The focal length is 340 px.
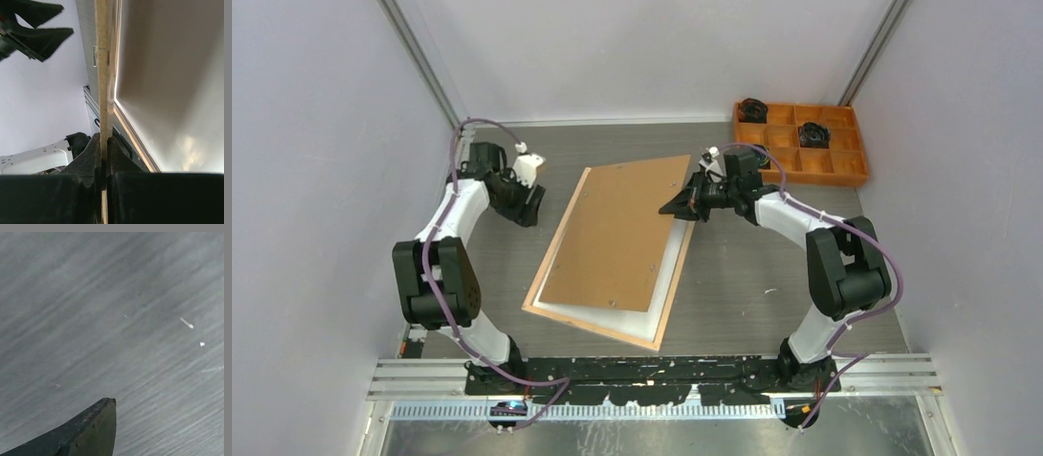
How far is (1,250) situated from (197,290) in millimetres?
123

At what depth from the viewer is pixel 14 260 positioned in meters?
0.228

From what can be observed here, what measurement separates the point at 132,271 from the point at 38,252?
59 mm

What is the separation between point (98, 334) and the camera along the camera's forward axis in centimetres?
23.1

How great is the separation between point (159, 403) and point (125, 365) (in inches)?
1.43

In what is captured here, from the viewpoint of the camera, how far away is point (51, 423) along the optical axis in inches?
10.07

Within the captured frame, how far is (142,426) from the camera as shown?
24.4cm

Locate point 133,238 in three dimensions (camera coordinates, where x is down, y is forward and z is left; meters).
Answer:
(-0.064, 0.210, -0.014)

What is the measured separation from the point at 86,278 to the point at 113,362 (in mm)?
58

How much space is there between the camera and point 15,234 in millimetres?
223

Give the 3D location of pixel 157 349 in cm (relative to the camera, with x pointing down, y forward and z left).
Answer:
(0.4, 22.6, -3.1)

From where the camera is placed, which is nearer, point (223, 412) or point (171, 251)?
point (171, 251)

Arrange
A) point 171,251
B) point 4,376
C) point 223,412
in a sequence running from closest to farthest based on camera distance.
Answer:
1. point 171,251
2. point 223,412
3. point 4,376

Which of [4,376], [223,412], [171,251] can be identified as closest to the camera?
[171,251]

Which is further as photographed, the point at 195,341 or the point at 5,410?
the point at 5,410

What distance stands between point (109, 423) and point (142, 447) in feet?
0.400

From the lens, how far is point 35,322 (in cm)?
23.7

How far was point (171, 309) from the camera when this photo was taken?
0.712ft

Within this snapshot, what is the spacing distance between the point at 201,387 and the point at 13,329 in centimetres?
13.2

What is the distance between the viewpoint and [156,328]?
222 mm

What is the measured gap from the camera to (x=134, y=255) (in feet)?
0.697

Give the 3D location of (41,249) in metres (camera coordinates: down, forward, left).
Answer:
(-0.058, 0.223, 0.041)

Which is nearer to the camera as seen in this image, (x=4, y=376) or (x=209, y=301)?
(x=209, y=301)
